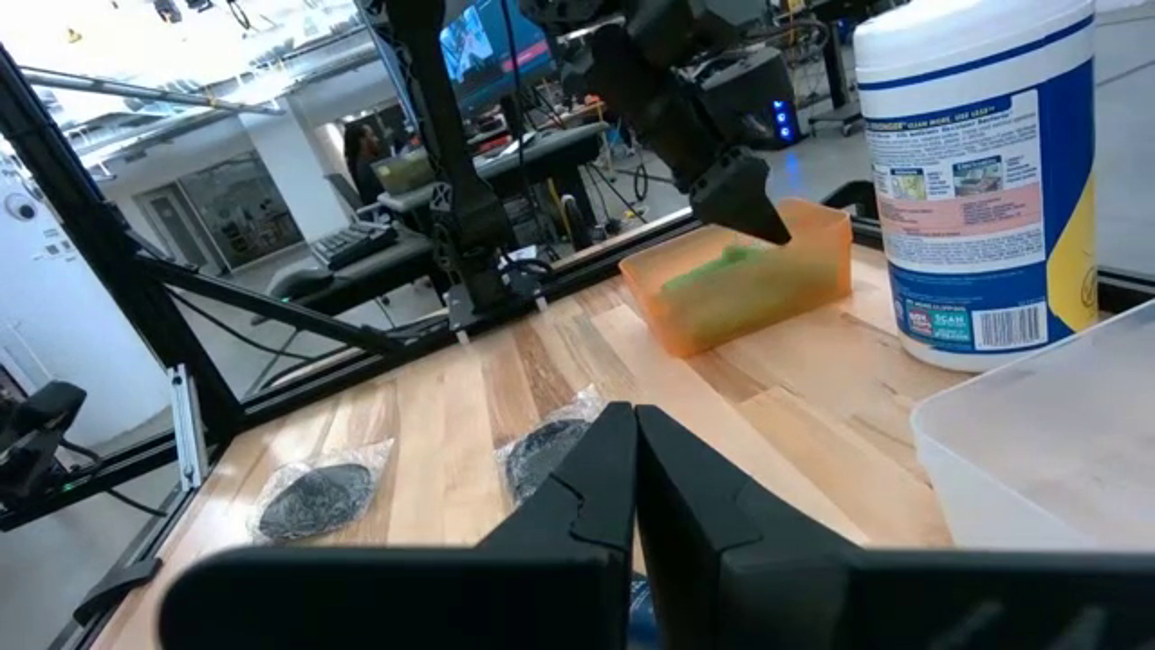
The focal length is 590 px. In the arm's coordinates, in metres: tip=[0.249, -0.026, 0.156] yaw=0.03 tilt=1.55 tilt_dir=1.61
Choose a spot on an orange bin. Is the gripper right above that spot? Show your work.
Orange bin: at (719, 282)
Where the gripper would land: below the image
Gap right in the image ≈ 0.068 m
Gap up in the image ≈ 0.359 m
Image right, in the arm's axes = (cos(yaw), sin(yaw)) = (cos(0.03), sin(0.03)) = (1.000, 0.030)
Image up, in the arm's axes = (-sin(yaw), cos(yaw)) = (-0.030, 1.000)
Move = gap right × image right + gap up × image up = 0.068 × (1.000, 0.030) + 0.359 × (-0.030, 1.000) = (0.057, 0.361) m
Target = tip + move = (0.249, -0.026) + (0.057, 0.361) = (0.306, 0.335) m
Distance to move = √(0.057² + 0.361²) = 0.365 m
Lined up (within 0.02 m)? 0.365 ≥ 0.02, so no
